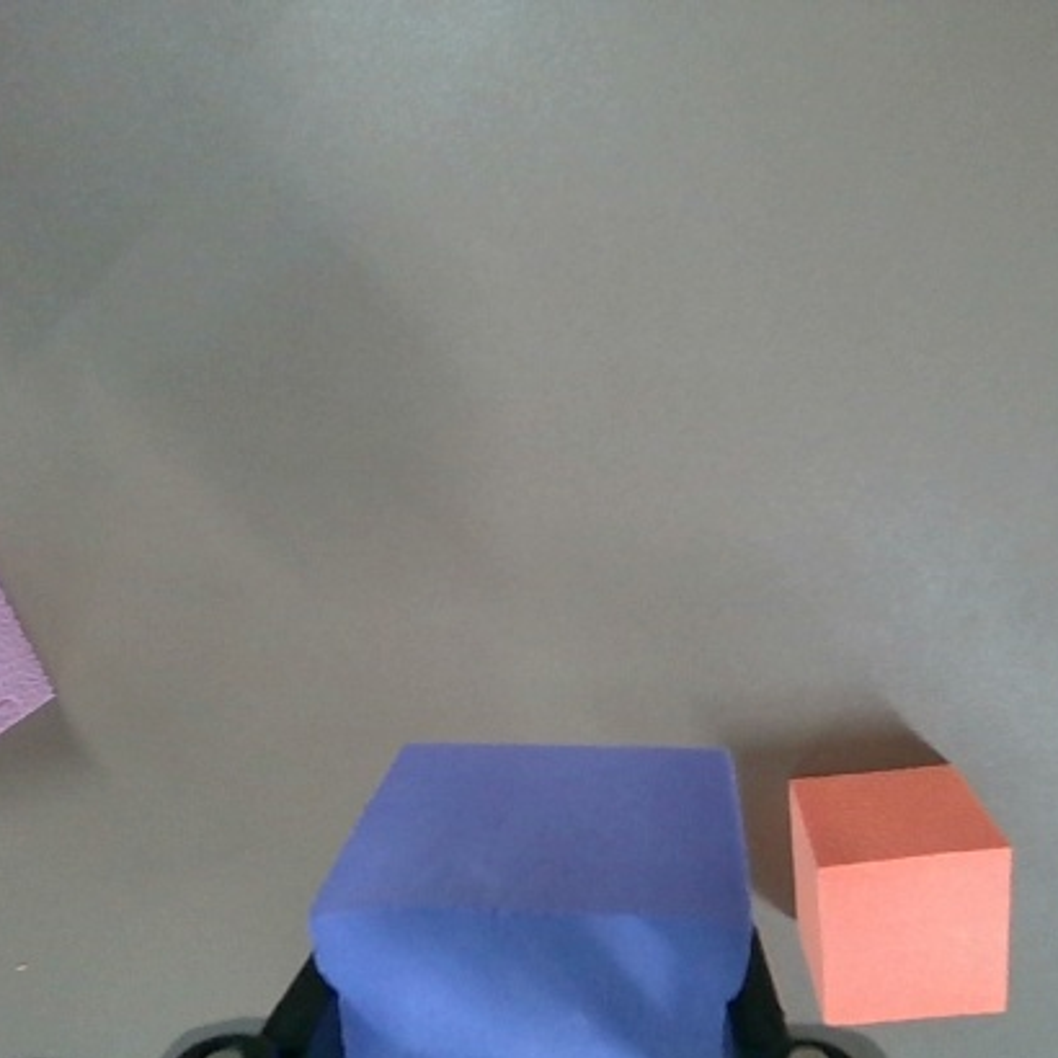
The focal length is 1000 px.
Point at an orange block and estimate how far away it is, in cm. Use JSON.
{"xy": [901, 858], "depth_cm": 31.0}
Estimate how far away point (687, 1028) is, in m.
0.13
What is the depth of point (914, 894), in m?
0.31
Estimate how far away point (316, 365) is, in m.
0.33
